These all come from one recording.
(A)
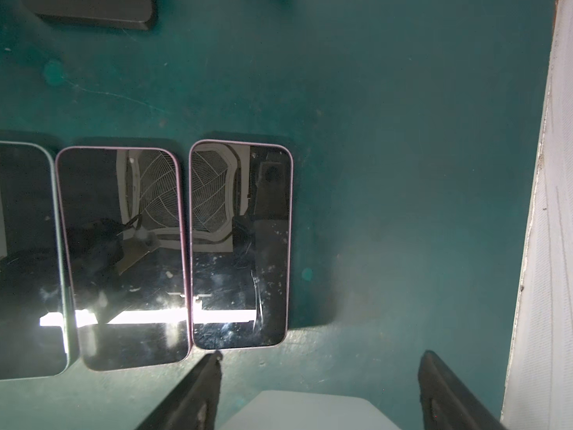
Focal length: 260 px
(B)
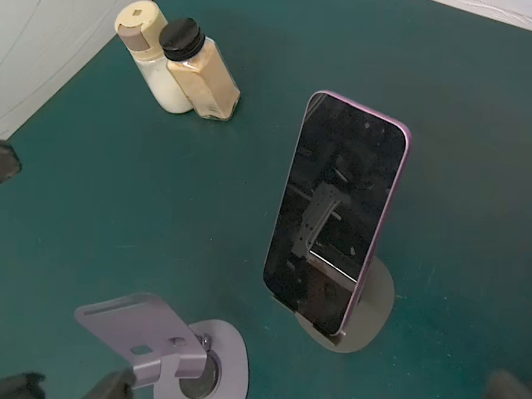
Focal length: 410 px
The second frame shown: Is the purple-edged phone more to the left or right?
right
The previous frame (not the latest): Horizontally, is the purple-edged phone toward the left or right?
left
